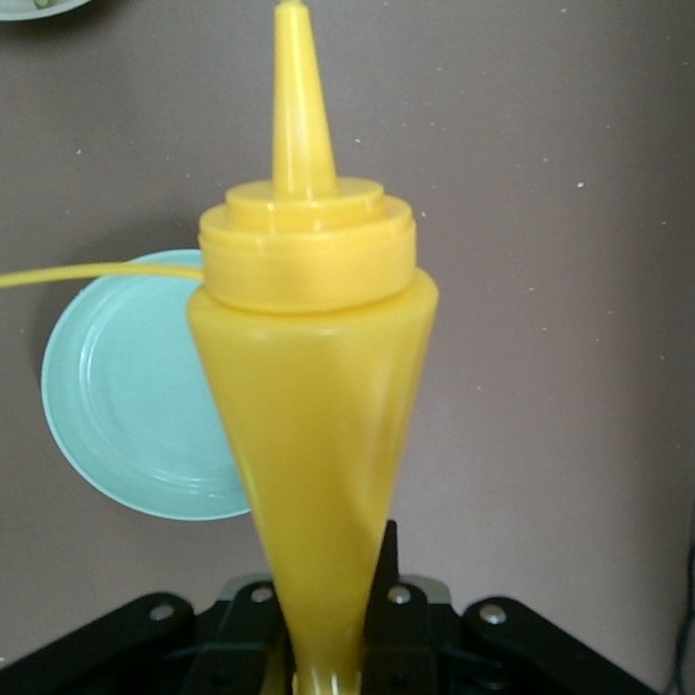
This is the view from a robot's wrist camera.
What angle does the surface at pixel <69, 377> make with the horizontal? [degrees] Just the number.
31

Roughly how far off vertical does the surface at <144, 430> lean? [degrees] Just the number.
89

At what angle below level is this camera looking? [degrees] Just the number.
70

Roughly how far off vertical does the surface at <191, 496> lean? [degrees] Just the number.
53

